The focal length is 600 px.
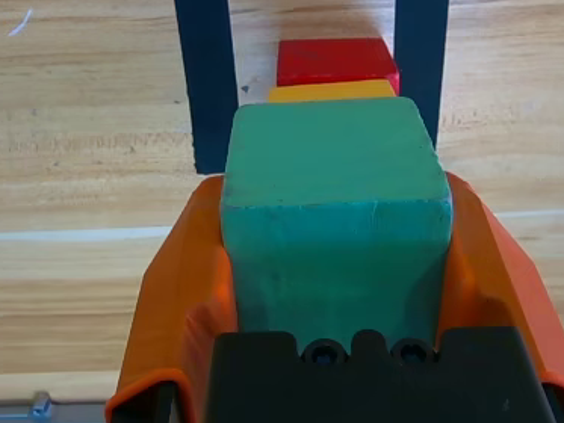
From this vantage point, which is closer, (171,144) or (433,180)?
(433,180)

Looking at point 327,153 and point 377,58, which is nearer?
point 327,153

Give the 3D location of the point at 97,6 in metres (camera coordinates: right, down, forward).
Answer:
(-0.069, -0.076, 0.216)

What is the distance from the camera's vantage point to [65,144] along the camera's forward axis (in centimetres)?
24.9

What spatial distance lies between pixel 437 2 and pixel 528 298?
0.151 meters

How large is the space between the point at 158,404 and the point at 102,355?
9.78 inches

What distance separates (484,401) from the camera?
0.230 feet

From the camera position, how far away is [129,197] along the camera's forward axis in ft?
0.863

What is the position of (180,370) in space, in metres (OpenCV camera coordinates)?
(-0.015, 0.023, 0.089)

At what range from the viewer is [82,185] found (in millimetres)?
260

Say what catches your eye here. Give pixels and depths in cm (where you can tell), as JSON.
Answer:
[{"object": "green cube", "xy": [331, 210], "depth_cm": 10.5}, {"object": "red cube", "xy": [334, 59], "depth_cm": 20.3}, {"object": "rectangle", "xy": [200, 52], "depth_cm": 22.6}, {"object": "yellow cube", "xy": [331, 91]}]

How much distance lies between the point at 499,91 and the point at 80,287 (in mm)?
211

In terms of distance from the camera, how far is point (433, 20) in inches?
8.58

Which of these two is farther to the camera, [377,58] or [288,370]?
[377,58]

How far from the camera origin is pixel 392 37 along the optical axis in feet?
0.727

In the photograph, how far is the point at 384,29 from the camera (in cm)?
22.0

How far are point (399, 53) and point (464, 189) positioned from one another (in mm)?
118

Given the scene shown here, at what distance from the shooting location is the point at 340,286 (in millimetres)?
113
